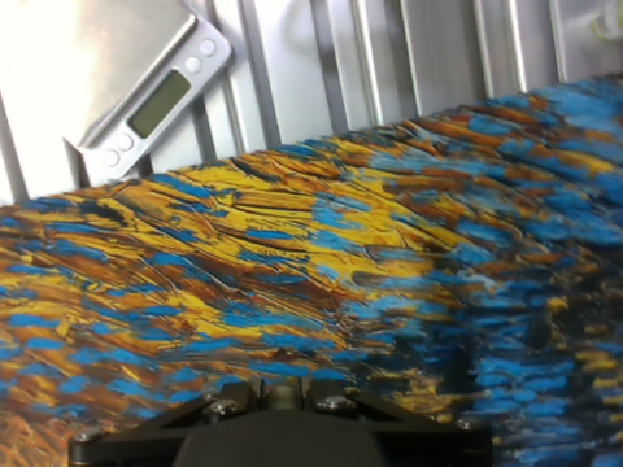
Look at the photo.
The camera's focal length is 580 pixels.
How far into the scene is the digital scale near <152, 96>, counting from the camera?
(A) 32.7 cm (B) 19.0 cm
(A)
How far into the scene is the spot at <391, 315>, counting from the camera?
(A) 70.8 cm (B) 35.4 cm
(B)
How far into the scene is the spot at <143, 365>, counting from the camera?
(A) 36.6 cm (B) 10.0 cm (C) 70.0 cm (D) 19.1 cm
(A)
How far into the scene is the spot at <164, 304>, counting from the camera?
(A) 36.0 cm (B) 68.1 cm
(A)
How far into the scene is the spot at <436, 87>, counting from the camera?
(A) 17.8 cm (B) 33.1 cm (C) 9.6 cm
(B)
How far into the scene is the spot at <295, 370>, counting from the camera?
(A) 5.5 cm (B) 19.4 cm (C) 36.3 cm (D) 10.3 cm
(C)
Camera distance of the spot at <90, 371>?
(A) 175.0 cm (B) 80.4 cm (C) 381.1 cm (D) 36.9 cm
(D)
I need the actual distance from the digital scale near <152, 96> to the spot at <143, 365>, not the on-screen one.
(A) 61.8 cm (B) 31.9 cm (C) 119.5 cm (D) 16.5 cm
(D)
